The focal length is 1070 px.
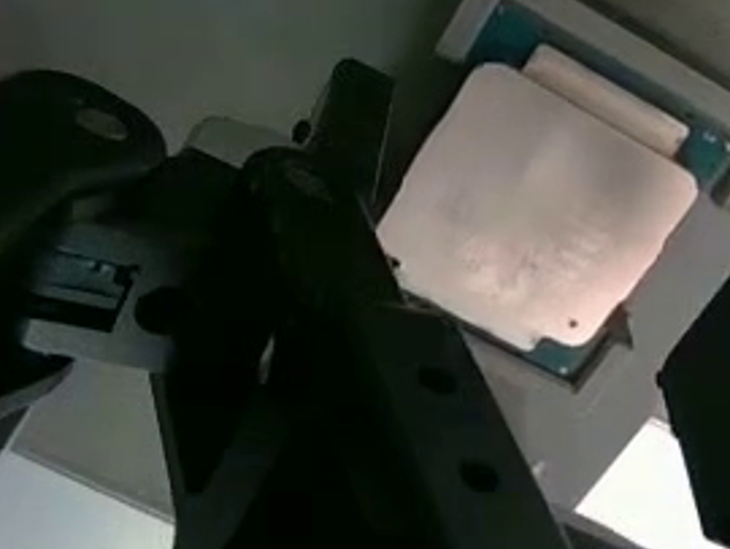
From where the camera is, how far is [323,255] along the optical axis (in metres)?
0.102

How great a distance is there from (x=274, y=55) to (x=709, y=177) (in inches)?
2.95

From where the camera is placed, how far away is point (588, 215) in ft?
0.566

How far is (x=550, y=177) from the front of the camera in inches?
6.71

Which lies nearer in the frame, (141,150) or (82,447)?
(141,150)

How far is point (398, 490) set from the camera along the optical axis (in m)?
0.076

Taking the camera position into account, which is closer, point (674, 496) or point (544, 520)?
point (544, 520)

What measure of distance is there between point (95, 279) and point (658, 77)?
0.099 m

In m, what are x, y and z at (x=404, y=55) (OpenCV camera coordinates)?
(0.007, -0.036, 0.178)

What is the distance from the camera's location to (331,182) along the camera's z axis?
117 mm

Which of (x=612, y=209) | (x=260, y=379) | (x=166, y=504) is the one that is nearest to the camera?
(x=260, y=379)

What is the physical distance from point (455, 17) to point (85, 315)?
8.4 centimetres

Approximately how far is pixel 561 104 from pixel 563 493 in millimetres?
92

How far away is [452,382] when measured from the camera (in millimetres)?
87

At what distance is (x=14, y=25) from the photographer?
0.604ft

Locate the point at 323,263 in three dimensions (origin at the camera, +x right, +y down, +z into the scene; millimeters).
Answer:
(-4, -1, 101)

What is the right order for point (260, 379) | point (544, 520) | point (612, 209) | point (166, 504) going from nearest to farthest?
point (544, 520) → point (260, 379) → point (612, 209) → point (166, 504)

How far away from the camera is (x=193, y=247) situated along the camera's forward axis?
0.349 feet

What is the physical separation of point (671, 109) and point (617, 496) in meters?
0.095

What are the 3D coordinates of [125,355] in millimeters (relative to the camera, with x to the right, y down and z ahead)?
(-23, 8, 106)

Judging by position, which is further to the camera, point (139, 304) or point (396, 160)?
point (396, 160)

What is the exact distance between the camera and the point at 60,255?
101 mm

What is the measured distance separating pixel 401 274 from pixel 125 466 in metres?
0.082
